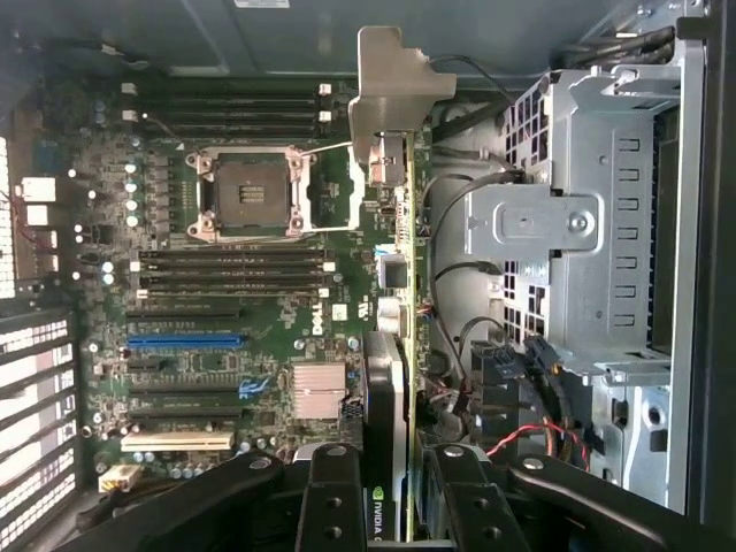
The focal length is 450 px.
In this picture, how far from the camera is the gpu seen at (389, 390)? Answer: 12.9 centimeters
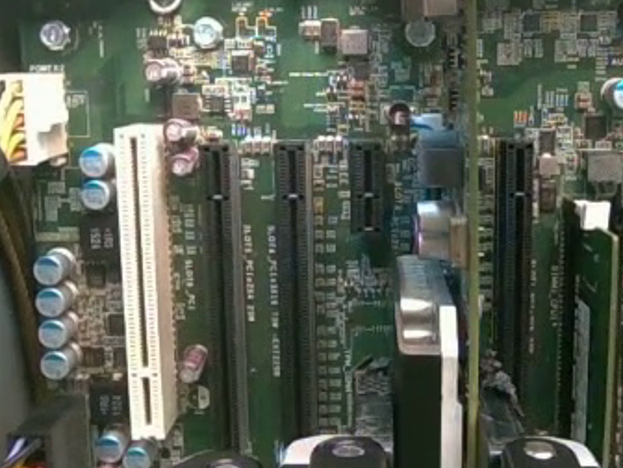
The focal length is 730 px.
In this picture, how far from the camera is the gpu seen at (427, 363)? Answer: 13.2 centimeters
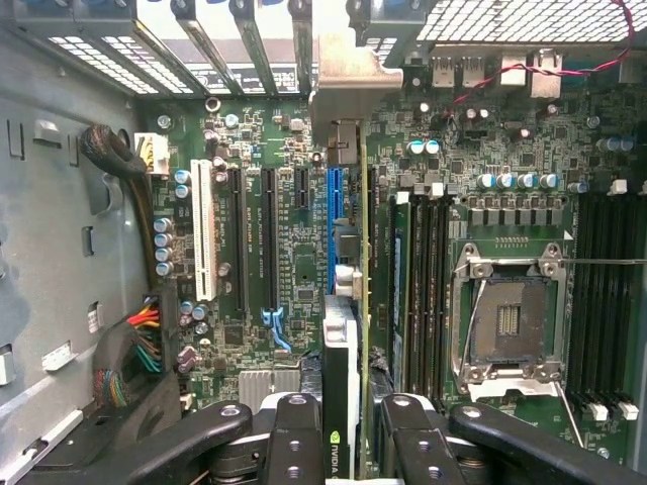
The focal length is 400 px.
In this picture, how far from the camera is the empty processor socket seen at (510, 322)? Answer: 26.4 centimeters
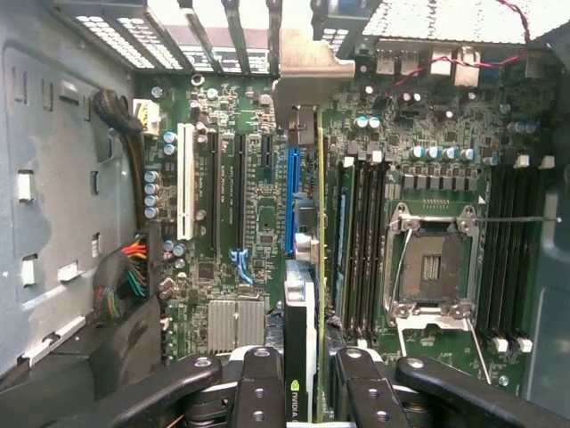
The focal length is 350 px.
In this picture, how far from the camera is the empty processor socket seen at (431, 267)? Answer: 28.5 centimeters
